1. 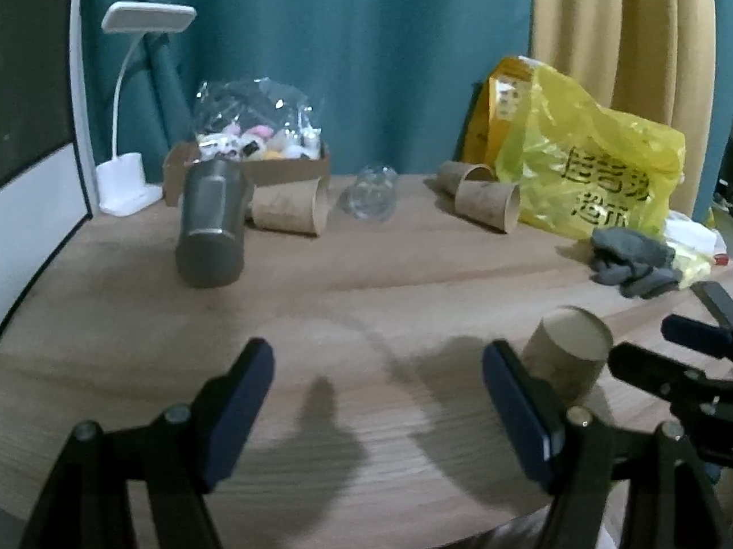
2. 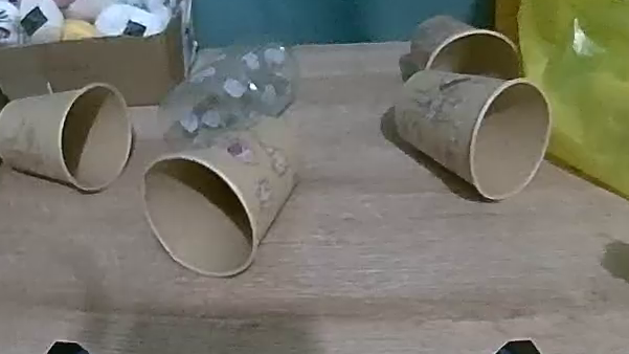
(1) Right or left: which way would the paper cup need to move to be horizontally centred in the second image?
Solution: right
